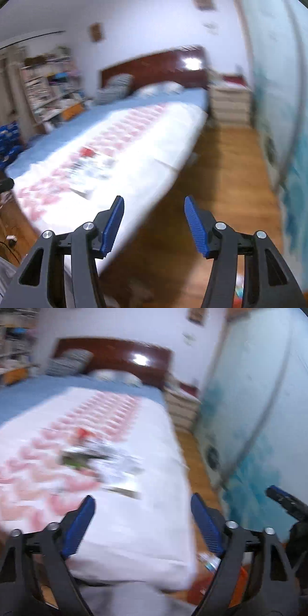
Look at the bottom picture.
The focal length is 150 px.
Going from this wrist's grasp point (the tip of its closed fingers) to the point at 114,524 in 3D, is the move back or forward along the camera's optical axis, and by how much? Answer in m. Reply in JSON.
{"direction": "forward", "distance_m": 0.119}

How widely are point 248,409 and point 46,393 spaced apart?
160.7 cm

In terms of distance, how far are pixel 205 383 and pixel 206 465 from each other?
128.9 centimetres

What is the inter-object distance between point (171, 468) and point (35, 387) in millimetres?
1401

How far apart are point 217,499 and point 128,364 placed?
1.919m

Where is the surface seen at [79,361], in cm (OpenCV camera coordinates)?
(-93.1, -131.5, 137.0)

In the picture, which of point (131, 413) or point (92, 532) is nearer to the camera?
point (92, 532)

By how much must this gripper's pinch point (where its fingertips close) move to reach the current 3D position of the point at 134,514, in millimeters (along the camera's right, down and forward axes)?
(-27, 76, 156)

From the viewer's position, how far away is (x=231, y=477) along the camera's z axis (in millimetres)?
1100

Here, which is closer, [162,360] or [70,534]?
[70,534]

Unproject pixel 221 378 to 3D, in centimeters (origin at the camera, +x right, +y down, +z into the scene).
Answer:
(84.0, -100.4, 143.6)

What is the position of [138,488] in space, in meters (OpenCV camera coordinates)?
(-0.039, 0.064, 0.351)

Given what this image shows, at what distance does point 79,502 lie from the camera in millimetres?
257

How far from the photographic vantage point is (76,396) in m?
0.842

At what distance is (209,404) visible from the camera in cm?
168.6

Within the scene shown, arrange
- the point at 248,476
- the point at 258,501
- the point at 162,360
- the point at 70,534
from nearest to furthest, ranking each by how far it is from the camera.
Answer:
the point at 70,534 < the point at 258,501 < the point at 248,476 < the point at 162,360

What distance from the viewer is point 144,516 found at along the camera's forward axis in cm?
29.3

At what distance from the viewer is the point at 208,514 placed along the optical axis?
8.8cm

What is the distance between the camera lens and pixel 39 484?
0.263 m

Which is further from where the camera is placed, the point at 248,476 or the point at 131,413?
the point at 248,476

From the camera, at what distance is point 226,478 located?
1.146 meters

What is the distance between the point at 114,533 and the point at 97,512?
5.4 centimetres

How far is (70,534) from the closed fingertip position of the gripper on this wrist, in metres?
0.075

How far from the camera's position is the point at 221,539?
6.8cm

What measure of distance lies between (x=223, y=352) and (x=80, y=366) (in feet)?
6.190

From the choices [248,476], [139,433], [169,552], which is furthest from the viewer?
[248,476]

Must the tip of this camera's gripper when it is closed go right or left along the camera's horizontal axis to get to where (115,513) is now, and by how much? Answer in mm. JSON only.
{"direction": "left", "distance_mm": 63}
